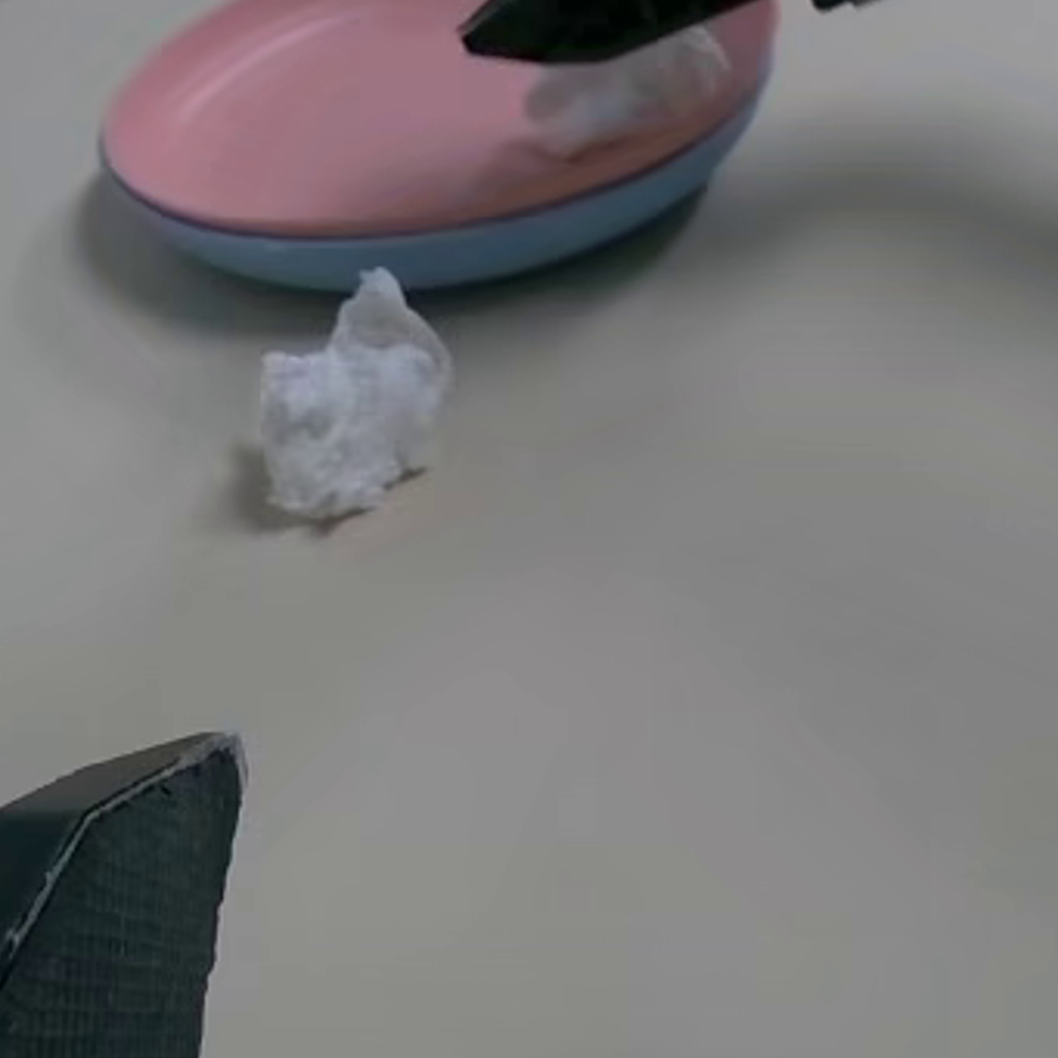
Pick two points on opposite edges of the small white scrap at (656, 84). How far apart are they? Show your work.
Physical span ~ 5.6 cm
Endpoints: (530, 120), (730, 64)
Apparent span = sqrt((730 - 530)**2 + (120 - 64)**2) = 208 px
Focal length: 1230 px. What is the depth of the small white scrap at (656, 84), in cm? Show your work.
Distance = focal length * physical span / apparent span = 1230 * 5.6 / 208 = 33.1 cm
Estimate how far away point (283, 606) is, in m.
0.247
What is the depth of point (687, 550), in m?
0.243
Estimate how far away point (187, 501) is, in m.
0.274
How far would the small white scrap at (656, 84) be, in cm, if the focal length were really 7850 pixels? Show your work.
Distance = focal length * physical span / apparent span = 7850 * 5.6 / 208 = 211.3 cm
